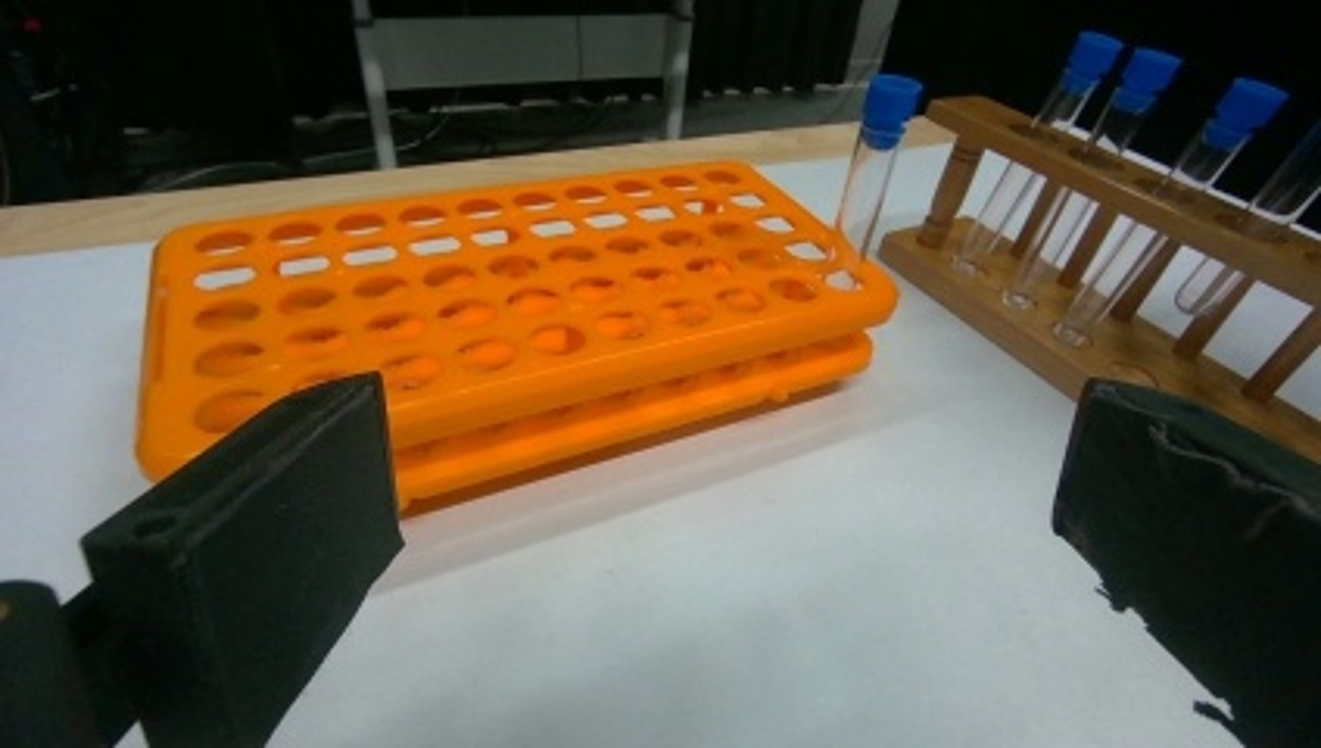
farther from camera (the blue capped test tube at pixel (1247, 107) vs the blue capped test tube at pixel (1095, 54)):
The blue capped test tube at pixel (1095, 54)
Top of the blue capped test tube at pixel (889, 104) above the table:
11.8cm
